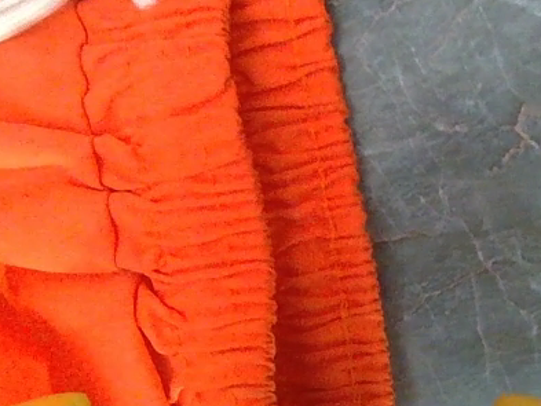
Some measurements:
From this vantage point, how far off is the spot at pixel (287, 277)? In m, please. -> about 0.136 meters
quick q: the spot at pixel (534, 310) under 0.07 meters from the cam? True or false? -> false
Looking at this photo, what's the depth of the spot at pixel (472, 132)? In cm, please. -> about 12.5 centimeters
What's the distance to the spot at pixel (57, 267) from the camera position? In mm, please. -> about 142 millimeters
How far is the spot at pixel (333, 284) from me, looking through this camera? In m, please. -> about 0.135 meters
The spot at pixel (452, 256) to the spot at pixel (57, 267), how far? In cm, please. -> about 10.1 centimeters
